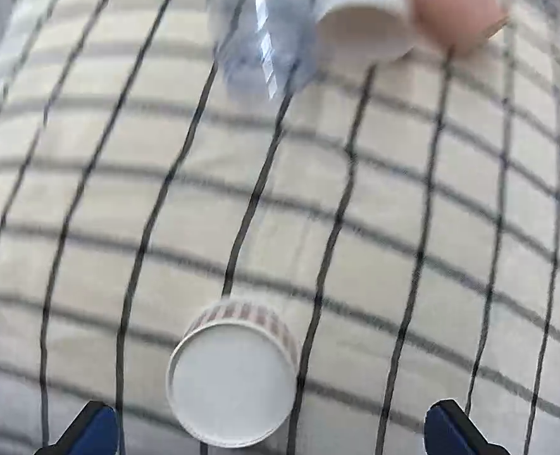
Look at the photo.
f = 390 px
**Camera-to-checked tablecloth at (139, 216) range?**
Close to 0.246 m.

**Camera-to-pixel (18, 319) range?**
Close to 0.227 m.

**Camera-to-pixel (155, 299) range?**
Close to 0.235 m.

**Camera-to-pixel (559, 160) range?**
Close to 0.269 m.

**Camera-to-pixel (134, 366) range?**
Close to 0.226 m.

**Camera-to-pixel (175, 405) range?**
Close to 0.137 m.

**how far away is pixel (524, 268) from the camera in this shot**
Somewhere near 0.250 m.

